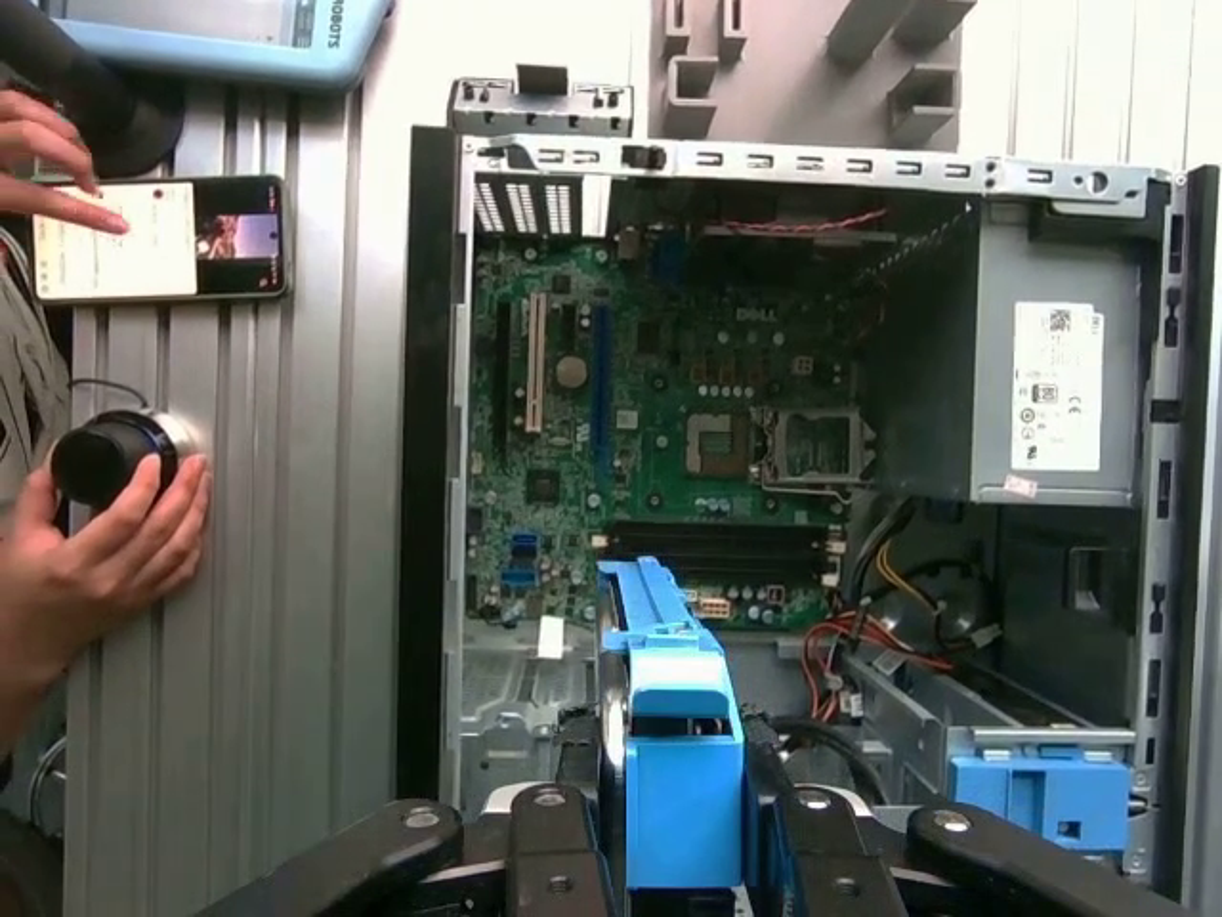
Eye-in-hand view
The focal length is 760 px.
need width of the white label at pixel (1058,335)
In inches, please.

1.7

Kindly provide the distance between the motherboard at pixel (663,411) and the white label at pixel (1058,335). In inches, please.

8.7

Tell me how long the white label at pixel (1058,335) is, end to end. In inches, please.

3.0

I'm trying to tell which is farther from the camera, the white label at pixel (1058,335) or the motherboard.

motherboard

